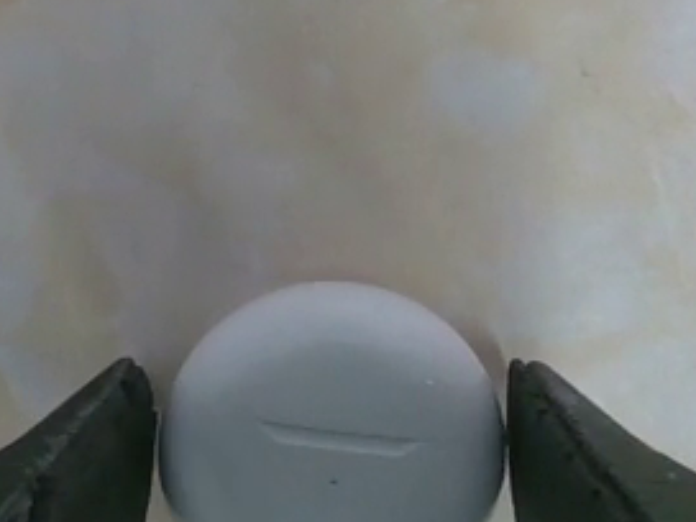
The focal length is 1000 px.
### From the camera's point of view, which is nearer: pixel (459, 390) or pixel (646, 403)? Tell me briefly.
pixel (459, 390)

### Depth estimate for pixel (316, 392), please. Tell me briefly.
It's roughly 13.3 cm from the lens.

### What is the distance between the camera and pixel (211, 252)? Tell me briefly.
14.9 cm or so.

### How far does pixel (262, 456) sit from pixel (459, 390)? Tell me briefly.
2.8 cm

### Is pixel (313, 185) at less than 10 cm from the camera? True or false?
false

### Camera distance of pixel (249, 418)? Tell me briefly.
Close to 13.2 cm.

